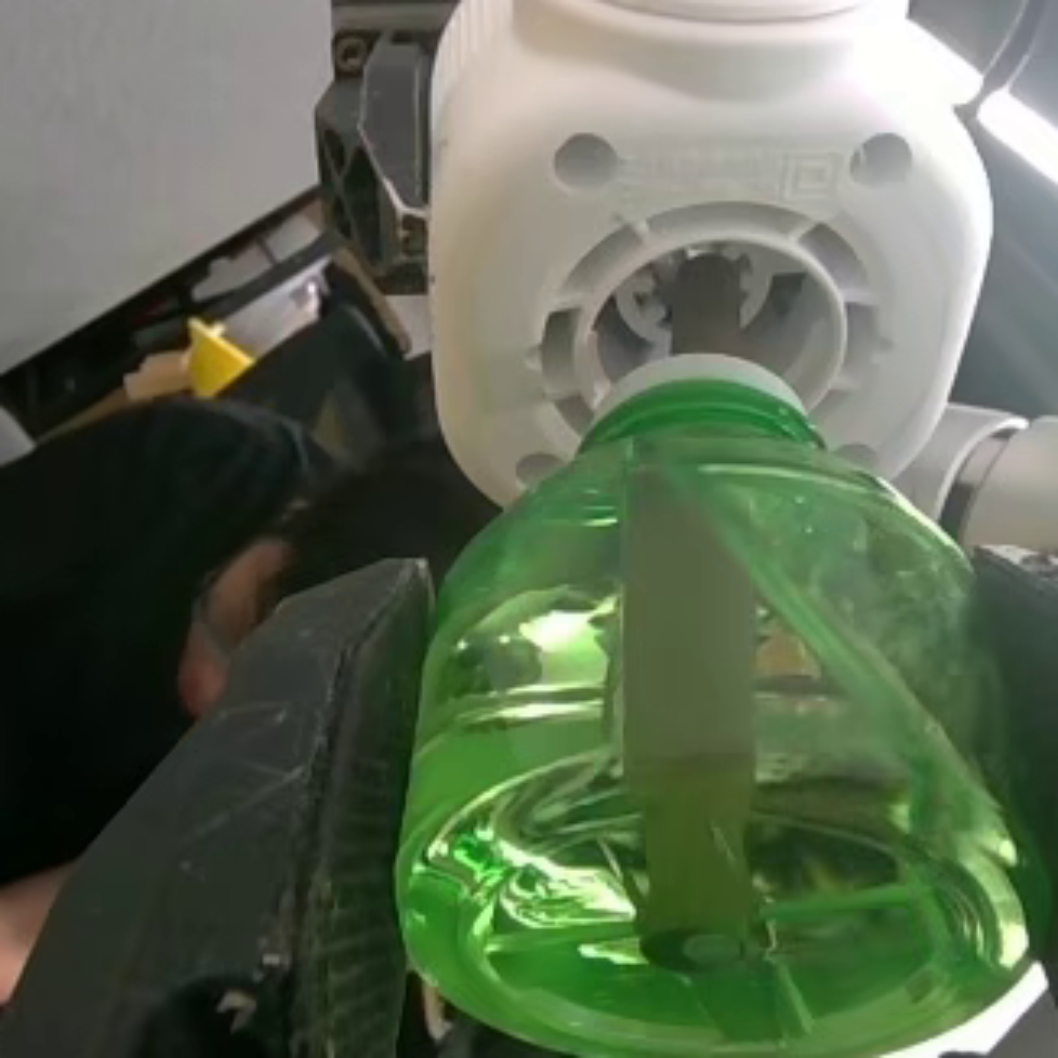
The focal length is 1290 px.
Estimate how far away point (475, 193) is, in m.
0.114
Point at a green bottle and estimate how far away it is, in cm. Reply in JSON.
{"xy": [705, 842], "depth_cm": 8.6}
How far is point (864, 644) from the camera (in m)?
0.088
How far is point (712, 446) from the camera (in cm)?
9.9
